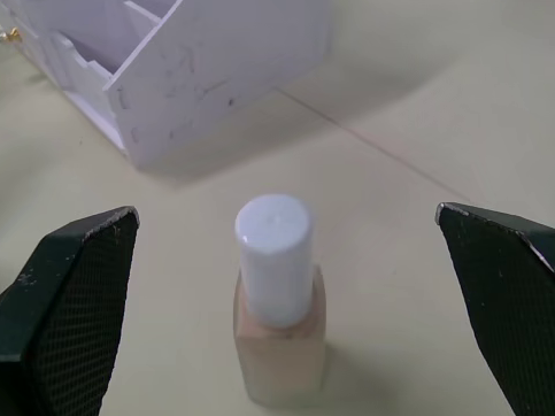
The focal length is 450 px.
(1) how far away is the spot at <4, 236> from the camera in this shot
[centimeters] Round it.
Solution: Looks like 28 cm.
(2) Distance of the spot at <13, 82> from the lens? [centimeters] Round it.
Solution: The camera is 39 cm from the spot at <13, 82>.
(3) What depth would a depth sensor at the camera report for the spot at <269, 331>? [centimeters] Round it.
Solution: Roughly 16 cm from the viewpoint.
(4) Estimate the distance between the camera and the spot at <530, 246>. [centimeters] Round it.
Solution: Maybe 7 cm.
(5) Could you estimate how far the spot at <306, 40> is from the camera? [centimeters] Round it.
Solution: It's roughly 36 cm from the lens.
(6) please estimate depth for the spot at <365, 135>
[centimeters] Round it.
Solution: About 33 cm.
